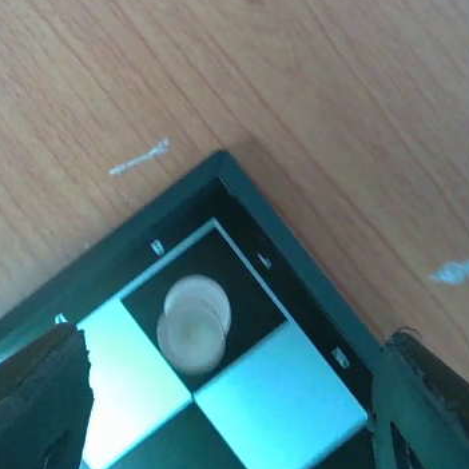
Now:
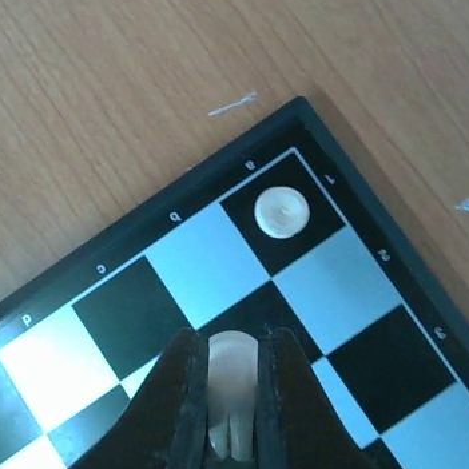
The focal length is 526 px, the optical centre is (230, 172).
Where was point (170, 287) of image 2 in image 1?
hidden
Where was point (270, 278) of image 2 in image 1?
[192, 397]
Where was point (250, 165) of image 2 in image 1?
[157, 246]
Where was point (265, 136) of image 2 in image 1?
[176, 208]
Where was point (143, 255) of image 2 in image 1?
hidden
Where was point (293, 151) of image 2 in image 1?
[214, 225]
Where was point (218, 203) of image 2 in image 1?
[118, 300]
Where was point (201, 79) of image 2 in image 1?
[97, 127]
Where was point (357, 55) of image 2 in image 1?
[297, 86]
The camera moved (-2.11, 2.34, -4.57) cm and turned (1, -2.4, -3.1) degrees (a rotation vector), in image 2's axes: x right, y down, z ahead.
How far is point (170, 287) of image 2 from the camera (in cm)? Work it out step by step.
In image 1: hidden, so can't triangulate
Depth by eye ~ 18.1 cm
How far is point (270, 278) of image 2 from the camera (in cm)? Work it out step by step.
In image 1: (192, 397)
Lens distortion: small
Without the rotation = (192, 397) rotated by (-1, 2.4, 3.1) degrees = (201, 406)
Shift in y = 406 - 278 = 128 px
Pixels from centre = 406 - 172 = 234 px
Depth = (focal length * move down - pixels from centre * move ahead) / shift = (526 * 2.34 - 234 * (-4.57)) / 128 = (1230.84 - (-1069.38)) / 128 = 2300.22 / 128 = 18.0 cm
